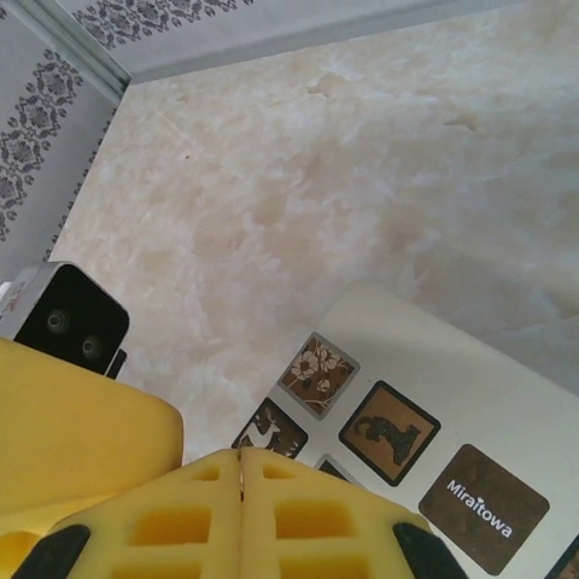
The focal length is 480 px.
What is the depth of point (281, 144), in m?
0.482
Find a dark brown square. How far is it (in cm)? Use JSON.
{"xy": [479, 503], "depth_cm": 20.5}
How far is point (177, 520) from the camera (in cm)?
7.2
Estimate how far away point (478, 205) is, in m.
0.342
